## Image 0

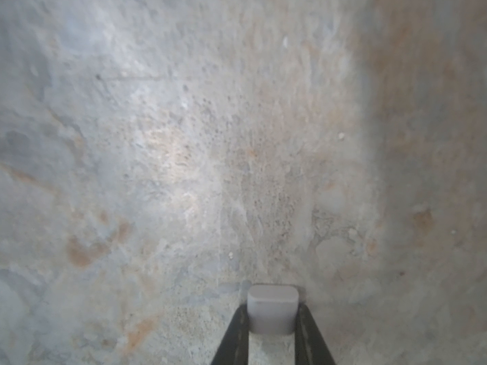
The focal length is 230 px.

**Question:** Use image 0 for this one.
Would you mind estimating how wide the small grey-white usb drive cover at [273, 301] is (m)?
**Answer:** 0.019

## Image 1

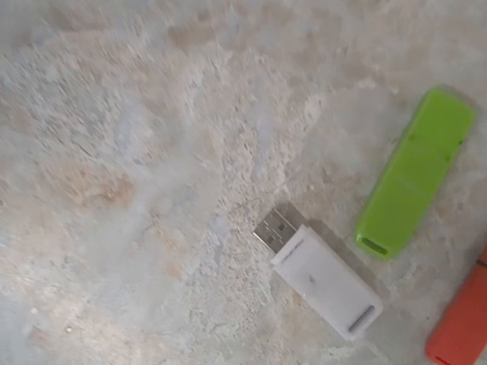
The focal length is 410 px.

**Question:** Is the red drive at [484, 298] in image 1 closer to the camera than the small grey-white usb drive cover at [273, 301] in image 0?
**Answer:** no

